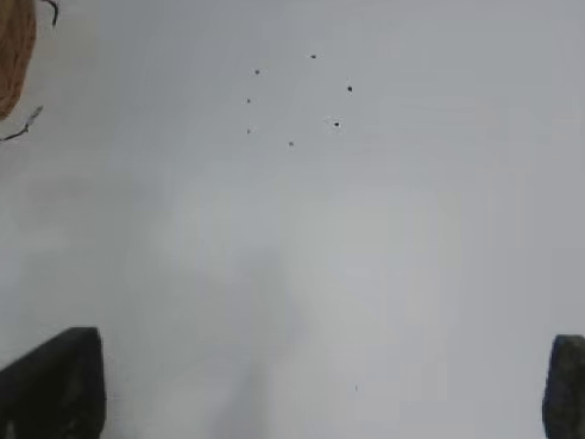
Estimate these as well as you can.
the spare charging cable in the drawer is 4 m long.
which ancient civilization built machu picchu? the inca built machu picchu.
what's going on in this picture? it's a mostly bare, pale surface with a few small dark specks, part of a brown object in the top left corner, and dark gripper fingers at the lower edges.
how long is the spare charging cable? it's 4 m long.
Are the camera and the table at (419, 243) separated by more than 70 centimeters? no
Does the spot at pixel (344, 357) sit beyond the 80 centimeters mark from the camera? no
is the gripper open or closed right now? it's open
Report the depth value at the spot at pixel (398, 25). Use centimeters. 47 centimeters
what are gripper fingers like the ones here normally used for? they're used for grabbing and holding things.
